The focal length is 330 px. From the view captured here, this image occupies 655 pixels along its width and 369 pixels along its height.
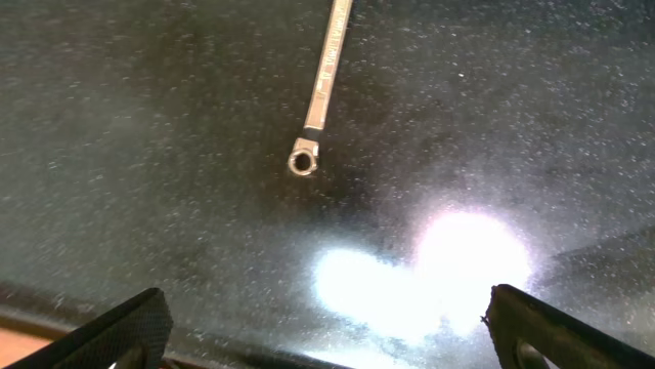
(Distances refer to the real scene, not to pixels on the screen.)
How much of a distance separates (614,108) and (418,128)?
4.98 inches

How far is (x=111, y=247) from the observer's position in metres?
0.26

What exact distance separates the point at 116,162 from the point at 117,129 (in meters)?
0.03

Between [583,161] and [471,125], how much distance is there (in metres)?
0.08

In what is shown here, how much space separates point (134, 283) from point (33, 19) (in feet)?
0.74

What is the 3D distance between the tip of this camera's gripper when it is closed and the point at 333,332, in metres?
0.16

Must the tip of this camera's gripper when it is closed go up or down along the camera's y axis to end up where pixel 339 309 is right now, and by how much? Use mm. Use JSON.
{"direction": "down", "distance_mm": 53}

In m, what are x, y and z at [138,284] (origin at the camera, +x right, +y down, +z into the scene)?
(-0.141, 0.077, 0.255)

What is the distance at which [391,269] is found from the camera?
9.17 inches

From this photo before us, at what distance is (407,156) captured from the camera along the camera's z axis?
0.23 metres

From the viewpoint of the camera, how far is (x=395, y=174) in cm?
23.2

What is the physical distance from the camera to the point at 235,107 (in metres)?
0.24

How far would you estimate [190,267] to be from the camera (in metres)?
0.25

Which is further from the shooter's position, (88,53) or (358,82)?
(88,53)

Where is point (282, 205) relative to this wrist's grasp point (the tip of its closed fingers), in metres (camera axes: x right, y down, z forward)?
(-0.027, -0.021, 0.145)

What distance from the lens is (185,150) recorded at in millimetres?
249

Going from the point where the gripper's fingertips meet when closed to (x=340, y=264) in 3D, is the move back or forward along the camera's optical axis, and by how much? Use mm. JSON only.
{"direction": "forward", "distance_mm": 141}

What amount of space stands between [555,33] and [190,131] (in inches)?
10.34

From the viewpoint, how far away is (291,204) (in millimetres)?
241

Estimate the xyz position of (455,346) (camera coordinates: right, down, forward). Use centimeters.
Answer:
(9.4, 11.2, 22.8)

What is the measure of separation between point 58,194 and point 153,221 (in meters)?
0.08

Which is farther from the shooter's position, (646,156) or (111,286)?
(111,286)

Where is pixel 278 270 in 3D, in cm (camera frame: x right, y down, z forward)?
(-3.0, 6.2, 24.2)

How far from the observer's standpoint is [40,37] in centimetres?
26.2

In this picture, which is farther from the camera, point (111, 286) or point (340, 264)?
point (111, 286)
